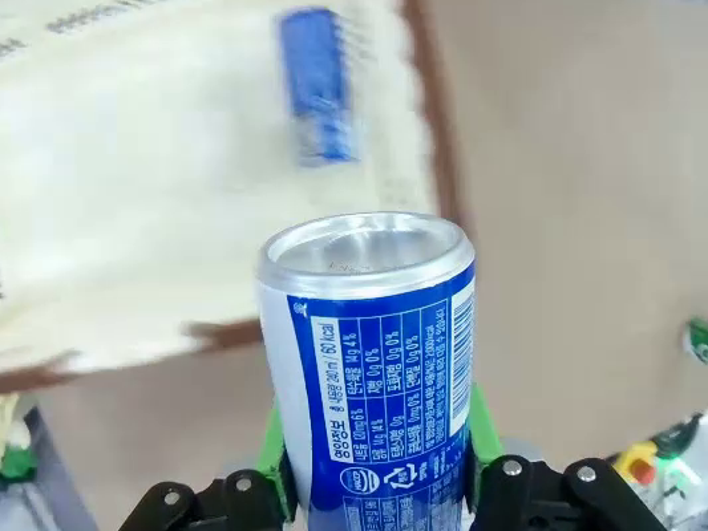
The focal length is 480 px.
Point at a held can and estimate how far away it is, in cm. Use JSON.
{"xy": [371, 389], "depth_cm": 9.8}
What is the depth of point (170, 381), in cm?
44.8
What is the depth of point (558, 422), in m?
0.539
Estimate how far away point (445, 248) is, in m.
0.105
